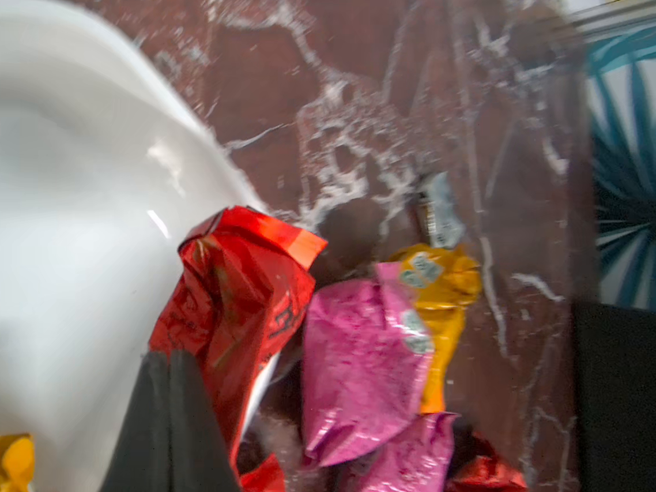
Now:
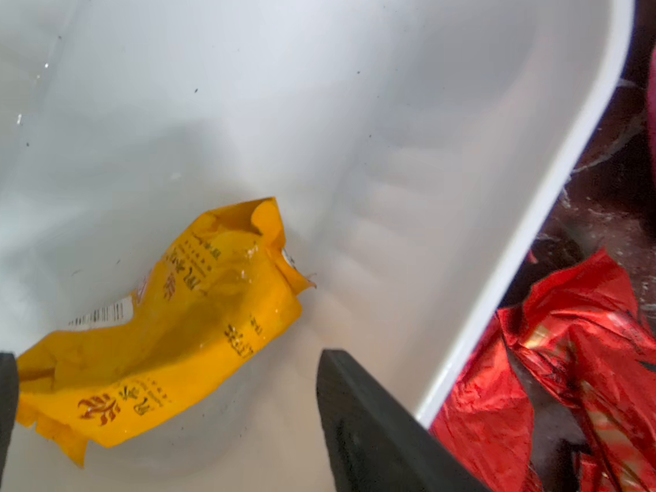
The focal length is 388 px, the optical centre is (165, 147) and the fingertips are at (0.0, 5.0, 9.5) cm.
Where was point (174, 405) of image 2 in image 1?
out of view
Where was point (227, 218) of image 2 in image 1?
out of view
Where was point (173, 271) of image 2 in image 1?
out of view
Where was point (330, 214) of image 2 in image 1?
[86, 427]
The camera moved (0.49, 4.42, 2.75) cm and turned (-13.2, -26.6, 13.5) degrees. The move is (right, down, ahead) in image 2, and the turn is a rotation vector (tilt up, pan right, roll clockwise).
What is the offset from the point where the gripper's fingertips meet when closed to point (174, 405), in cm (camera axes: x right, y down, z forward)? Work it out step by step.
In image 1: out of view, so can't triangulate
Depth by eye ~ 13.4 cm
Right of the camera ~ 0.3 cm
Down from the camera ~ 8.3 cm
From the fingertips = (right, down, depth) - fingertips = (0.3, 8.3, 13.4) - (0.0, 5.0, 9.5) = (0.3, 3.3, 3.9) cm
If I closed now, would that point be between the fingertips? no
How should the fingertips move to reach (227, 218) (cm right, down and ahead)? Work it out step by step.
In image 1: out of view, so can't triangulate
Depth by eye ~ 12.7 cm
Right of the camera = (x - centre x) * depth / focal length = (227 - 165) * 12.7 / 388 = 2.0 cm
Down from the camera = (y - centre y) * depth / focal length = (218 - 147) * 12.7 / 388 = 2.3 cm
From the fingertips = (right, down, depth) - fingertips = (2.0, 2.3, 12.7) - (0.0, 5.0, 9.5) = (2.0, -2.7, 3.2) cm
If I closed now, would that point be between the fingertips? no
